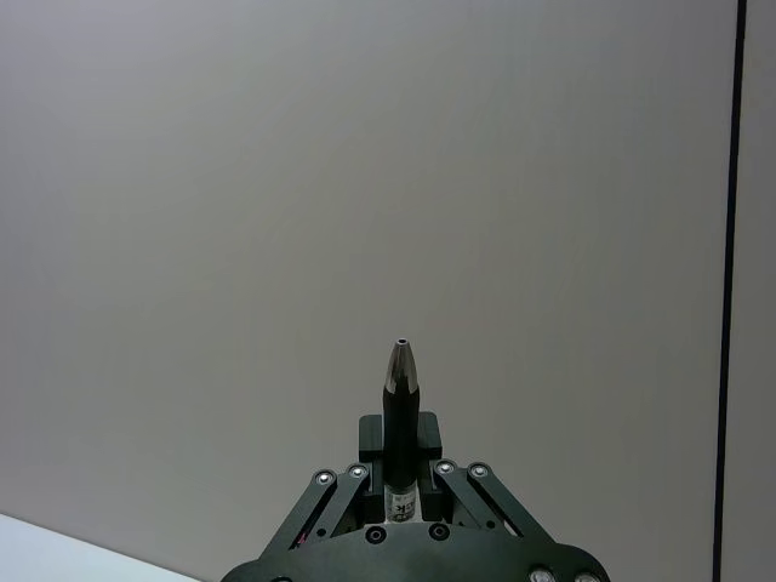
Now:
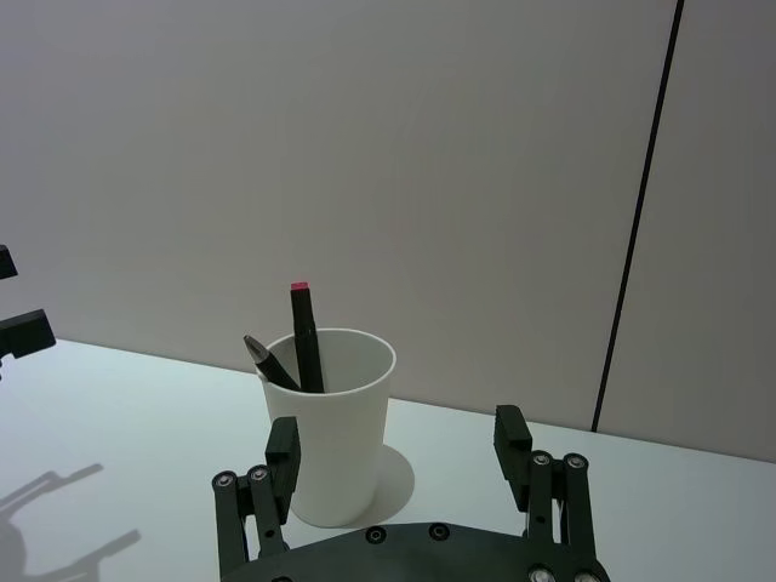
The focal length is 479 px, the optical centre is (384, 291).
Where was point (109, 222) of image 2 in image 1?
[143, 420]
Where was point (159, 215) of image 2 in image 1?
[189, 417]
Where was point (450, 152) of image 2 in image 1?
[488, 372]
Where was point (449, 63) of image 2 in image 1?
[482, 282]
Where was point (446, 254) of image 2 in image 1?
hidden
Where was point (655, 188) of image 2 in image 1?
[745, 427]
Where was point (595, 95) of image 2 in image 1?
[651, 318]
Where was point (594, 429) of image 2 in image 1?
out of view
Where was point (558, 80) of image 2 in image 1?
[605, 302]
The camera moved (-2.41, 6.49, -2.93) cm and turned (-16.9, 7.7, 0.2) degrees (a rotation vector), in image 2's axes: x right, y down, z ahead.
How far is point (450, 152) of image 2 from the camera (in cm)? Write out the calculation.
In image 1: (488, 372)
Lens distortion: small
With the camera's turn undone = (488, 372) rotated by (16.9, -7.7, -0.2) degrees = (421, 229)
Disparity in y = 229 - 152 = 77 px
Pixels from centre = 229 - 291 = -62 px
Depth = (focal length · move down - pixels from centre · move ahead) / disparity = (479 · 6.49 - (-62) · (-2.93)) / 77 = (3108.71 - 181.66) / 77 = 2927.05 / 77 = 38.0 cm
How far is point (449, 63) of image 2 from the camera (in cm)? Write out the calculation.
In image 1: (482, 282)
Lens distortion: small
With the camera's turn undone = (482, 282) rotated by (16.9, -7.7, -0.2) degrees = (419, 137)
Disparity in y = 137 - 63 = 74 px
Pixels from centre = 137 - 291 = -154 px
Depth = (focal length · move down - pixels from centre · move ahead) / disparity = (479 · 6.49 - (-154) · (-2.93)) / 74 = (3108.71 - 451.22) / 74 = 2657.49 / 74 = 35.9 cm
